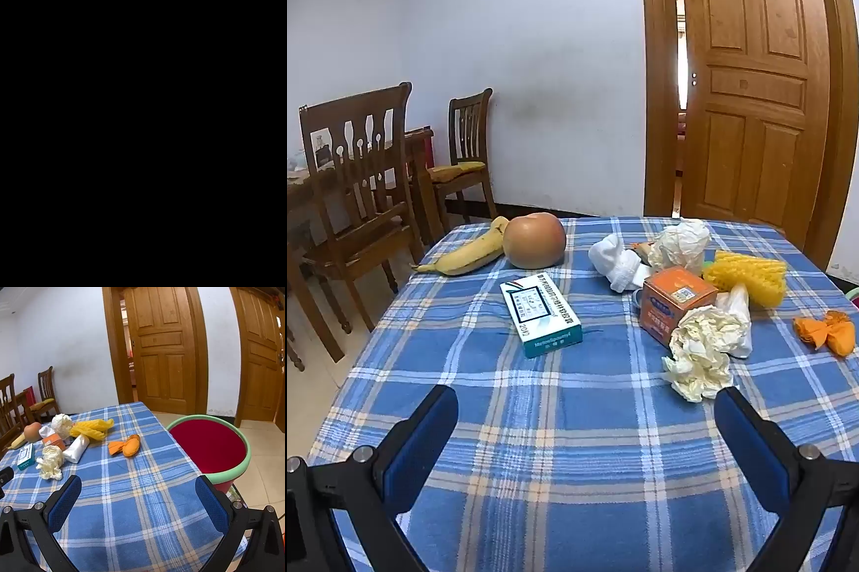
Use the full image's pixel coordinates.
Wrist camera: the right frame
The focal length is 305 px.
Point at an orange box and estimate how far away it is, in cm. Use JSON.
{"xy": [673, 302], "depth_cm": 21.4}
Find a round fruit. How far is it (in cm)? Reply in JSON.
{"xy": [535, 241], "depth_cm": 31.4}
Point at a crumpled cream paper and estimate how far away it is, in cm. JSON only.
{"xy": [700, 349], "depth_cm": 18.0}
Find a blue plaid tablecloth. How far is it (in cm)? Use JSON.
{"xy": [592, 467], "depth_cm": 16.1}
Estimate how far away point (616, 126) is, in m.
1.311
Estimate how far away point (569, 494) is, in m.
0.147
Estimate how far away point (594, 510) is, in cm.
13.9
